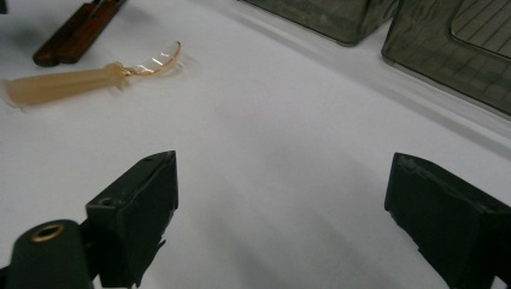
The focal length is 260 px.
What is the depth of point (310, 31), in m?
0.225
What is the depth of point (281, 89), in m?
0.184
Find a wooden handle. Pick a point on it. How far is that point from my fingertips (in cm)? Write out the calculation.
Where the fingertips would meet: pixel (276, 159), depth ≈ 11.2 cm
Wooden handle: pixel (33, 90), depth ≈ 18.4 cm
Ahead = object depth - fingertip depth = 18.4 - 11.2 = 7.2 cm
Right of the fingertips ≈ -16.6 cm
Down from the fingertips ≈ -4.5 cm
Distance = √(ahead² + right² + down²) = √(7.2² + (-16.6)² + (-4.5)²) = 18.6 cm
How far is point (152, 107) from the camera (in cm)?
18.3
